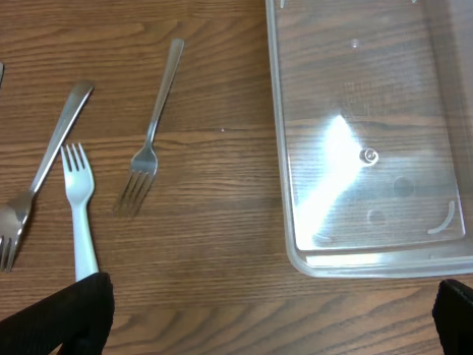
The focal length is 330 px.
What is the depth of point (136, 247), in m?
0.290
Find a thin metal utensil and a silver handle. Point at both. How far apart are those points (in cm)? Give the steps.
Thin metal utensil: pixel (144, 160), depth ≈ 30.7 cm
Silver handle: pixel (83, 86), depth ≈ 32.0 cm
Offset in the image plane ≈ 9.7 cm
Depth offset = 32.0 - 30.7 = 1.3 cm
Distance = √(offset in the image plane² + depth offset²) = √(9.7² + 1.3²) = 9.8 cm
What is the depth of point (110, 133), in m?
0.312
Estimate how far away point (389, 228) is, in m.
0.300
